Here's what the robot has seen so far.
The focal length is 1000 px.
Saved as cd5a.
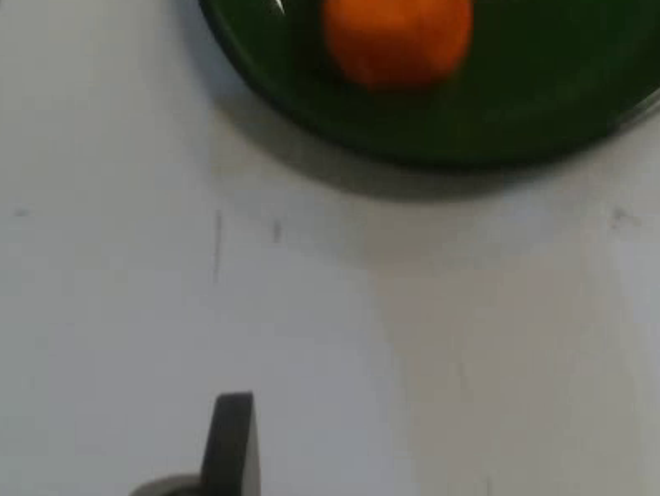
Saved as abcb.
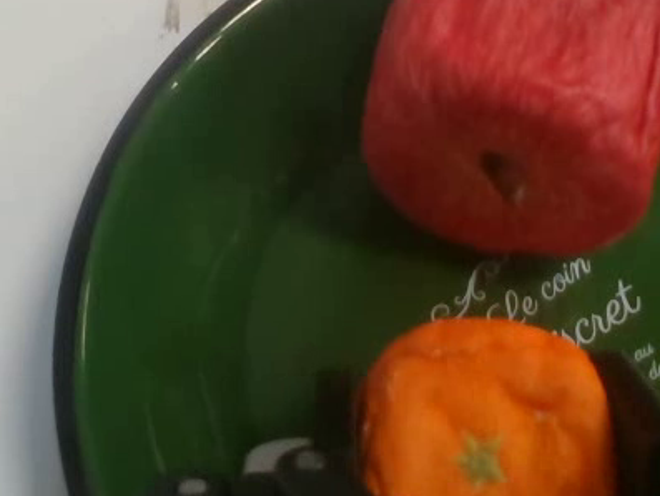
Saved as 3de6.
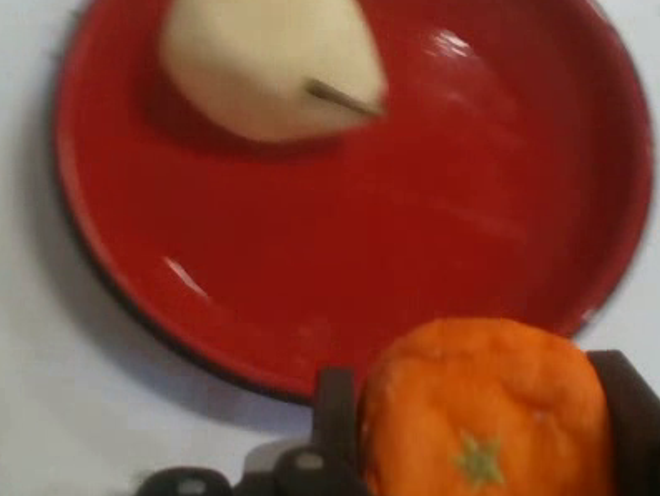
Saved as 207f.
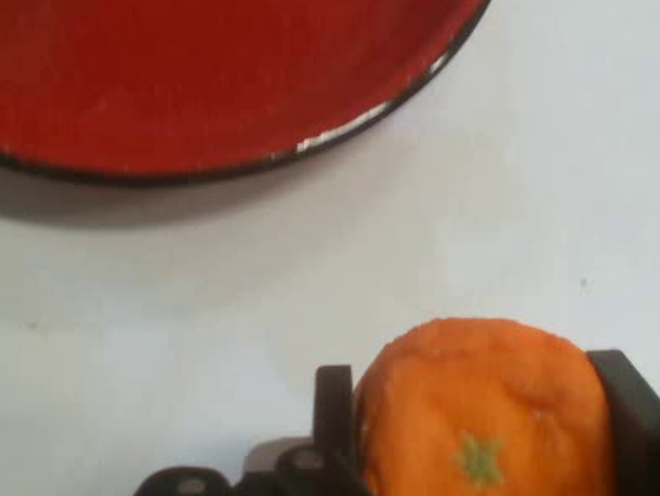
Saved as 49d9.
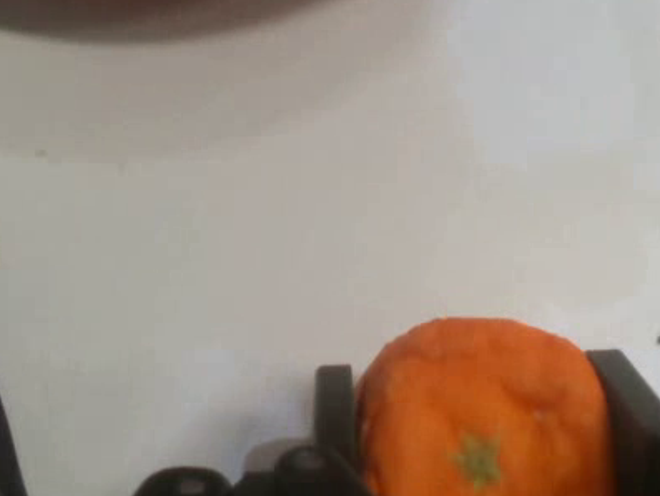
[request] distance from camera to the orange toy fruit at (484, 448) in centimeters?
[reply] 15.7 cm.
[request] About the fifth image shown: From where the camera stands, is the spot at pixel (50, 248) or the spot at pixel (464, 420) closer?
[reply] The spot at pixel (464, 420).
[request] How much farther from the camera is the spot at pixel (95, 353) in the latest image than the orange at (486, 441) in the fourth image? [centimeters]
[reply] 8.8 cm.
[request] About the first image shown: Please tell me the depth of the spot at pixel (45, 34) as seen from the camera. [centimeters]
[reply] 42.2 cm.
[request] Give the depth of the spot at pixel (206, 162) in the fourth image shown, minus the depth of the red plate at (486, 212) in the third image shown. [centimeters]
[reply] -13.7 cm.
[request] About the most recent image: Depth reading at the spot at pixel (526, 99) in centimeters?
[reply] 27.4 cm.
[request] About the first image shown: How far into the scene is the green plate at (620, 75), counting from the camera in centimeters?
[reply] 39.0 cm.
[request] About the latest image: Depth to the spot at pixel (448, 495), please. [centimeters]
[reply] 15.3 cm.
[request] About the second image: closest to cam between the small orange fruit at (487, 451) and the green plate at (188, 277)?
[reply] The small orange fruit.
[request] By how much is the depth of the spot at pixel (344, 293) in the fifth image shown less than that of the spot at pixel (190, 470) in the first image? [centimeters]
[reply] 12.2 cm.
